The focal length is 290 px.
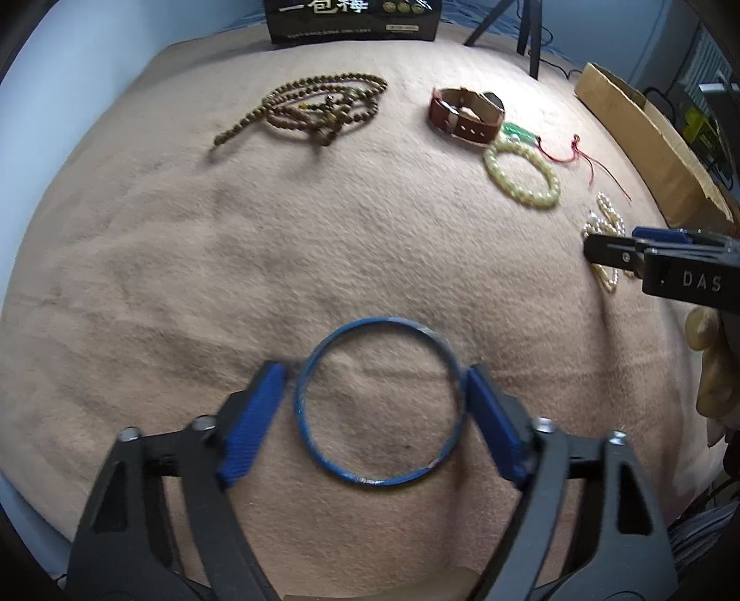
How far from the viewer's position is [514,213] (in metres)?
0.147

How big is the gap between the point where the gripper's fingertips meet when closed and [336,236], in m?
0.064

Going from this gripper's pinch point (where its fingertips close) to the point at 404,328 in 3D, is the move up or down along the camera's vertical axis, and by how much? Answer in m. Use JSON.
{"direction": "up", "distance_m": 0.020}

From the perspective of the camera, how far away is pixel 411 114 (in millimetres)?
183

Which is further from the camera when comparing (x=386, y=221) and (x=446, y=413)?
(x=386, y=221)

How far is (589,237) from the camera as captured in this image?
0.135 metres

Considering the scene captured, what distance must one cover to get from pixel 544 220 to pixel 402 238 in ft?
0.307

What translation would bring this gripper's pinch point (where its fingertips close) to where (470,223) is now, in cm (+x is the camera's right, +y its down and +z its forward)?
(5.3, -7.1, 1.2)

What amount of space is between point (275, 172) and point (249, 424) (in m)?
0.136

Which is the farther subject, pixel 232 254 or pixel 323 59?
pixel 323 59

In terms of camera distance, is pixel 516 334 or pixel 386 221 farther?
pixel 386 221

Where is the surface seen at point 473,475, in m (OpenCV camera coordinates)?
(0.043, 0.076, 0.095)

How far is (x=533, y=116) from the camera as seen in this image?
20.2cm

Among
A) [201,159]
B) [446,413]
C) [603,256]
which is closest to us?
[446,413]

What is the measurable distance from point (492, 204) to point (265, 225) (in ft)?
0.411

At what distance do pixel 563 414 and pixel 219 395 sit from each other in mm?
157

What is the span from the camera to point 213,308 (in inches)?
4.72

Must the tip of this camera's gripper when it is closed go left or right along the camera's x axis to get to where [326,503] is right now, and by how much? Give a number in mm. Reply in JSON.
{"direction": "left", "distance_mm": 17}

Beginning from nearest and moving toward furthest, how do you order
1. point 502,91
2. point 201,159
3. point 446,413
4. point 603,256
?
point 446,413
point 603,256
point 201,159
point 502,91

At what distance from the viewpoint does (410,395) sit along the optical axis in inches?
4.29

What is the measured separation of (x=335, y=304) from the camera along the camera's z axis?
123mm

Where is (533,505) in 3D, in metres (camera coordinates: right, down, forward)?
(0.035, 0.046, 0.041)

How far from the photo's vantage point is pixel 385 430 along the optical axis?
0.103m

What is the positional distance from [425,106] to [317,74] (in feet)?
0.377

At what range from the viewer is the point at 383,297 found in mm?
125

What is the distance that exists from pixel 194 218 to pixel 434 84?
232 mm

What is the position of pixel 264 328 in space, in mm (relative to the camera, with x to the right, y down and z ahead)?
(-46, 16, 117)
